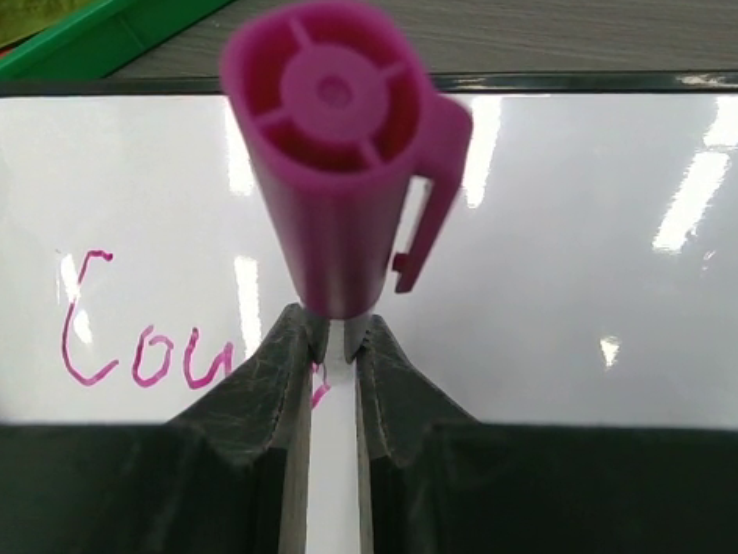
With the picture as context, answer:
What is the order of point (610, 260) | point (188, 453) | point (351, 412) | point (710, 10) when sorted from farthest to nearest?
point (710, 10) > point (351, 412) > point (610, 260) > point (188, 453)

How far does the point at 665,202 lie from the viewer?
161mm

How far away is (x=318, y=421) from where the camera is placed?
0.200 meters

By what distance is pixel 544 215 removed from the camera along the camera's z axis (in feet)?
0.559

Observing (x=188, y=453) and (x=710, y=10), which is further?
(x=710, y=10)

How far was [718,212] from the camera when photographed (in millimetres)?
158

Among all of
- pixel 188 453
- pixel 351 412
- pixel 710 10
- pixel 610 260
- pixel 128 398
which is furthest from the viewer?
pixel 710 10

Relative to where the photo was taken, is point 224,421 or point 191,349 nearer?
point 224,421

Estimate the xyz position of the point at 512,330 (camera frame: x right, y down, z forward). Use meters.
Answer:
(0.041, 0.015, 0.178)

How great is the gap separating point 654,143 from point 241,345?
0.137 m

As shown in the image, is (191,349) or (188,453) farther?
(191,349)

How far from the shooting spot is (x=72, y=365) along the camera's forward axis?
0.225m

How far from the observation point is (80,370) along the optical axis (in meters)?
0.225

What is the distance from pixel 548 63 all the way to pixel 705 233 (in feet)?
0.838

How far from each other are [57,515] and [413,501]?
0.025 m

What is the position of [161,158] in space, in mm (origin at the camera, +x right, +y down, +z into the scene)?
(-69, -40, 201)

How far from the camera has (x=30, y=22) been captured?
43.7cm

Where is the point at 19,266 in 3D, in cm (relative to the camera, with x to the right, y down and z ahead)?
(-13.2, -0.4, 22.5)

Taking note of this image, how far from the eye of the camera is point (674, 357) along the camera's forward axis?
166mm

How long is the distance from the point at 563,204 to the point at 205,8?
38.7 cm

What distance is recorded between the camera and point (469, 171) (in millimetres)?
174

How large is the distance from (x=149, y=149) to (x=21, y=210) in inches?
2.42
